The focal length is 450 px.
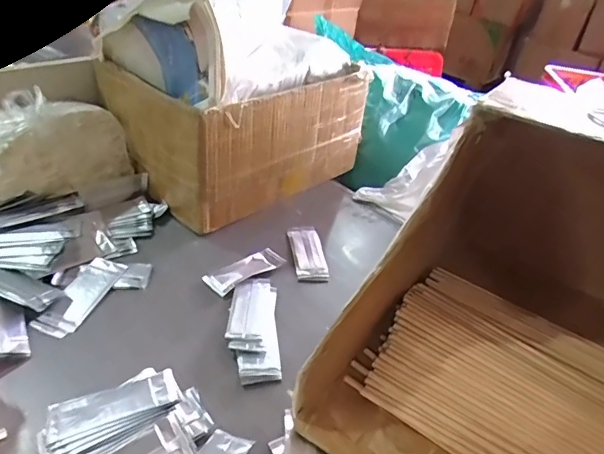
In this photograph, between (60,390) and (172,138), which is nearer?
(60,390)

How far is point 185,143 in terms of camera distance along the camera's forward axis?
64.6 cm

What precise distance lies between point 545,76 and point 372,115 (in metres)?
1.05

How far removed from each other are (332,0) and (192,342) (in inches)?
75.74

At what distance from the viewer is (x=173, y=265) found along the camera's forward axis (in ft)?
2.21

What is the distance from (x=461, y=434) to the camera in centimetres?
47.4

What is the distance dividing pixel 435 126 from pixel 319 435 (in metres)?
0.81

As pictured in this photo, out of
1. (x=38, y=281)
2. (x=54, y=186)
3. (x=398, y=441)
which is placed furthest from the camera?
(x=54, y=186)

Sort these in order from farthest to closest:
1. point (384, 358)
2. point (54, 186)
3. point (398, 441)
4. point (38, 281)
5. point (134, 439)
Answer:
point (54, 186)
point (38, 281)
point (384, 358)
point (398, 441)
point (134, 439)

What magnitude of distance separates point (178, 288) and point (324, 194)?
1.175 feet

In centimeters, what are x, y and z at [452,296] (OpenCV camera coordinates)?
(21.1, 9.7, 62.6)

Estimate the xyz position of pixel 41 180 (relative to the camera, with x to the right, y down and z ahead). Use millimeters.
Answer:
(-409, -73, 703)

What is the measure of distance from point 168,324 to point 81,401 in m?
0.14

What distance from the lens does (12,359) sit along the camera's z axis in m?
0.51

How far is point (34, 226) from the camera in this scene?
62.9cm

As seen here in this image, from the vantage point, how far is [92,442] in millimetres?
426

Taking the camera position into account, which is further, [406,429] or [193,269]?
[193,269]

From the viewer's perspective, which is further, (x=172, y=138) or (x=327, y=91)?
(x=327, y=91)

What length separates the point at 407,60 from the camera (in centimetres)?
173.0

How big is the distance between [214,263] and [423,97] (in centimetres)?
71.0

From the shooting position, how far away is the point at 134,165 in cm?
79.4

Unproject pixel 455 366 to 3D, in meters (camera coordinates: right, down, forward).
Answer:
(0.178, 0.161, 0.517)

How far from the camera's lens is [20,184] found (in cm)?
67.9
